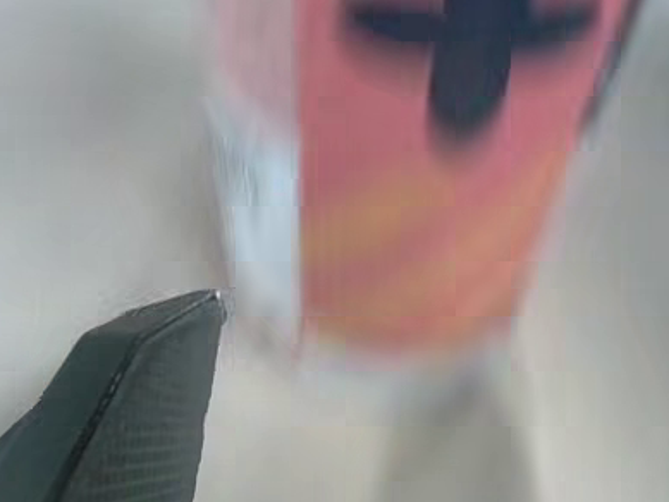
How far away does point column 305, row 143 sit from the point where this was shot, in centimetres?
about 8.5 cm

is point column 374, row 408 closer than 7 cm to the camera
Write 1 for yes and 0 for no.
0

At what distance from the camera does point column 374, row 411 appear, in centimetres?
about 12.4 cm

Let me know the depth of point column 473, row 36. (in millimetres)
about 76 mm

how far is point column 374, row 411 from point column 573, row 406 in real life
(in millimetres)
about 39 mm

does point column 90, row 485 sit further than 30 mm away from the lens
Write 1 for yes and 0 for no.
1

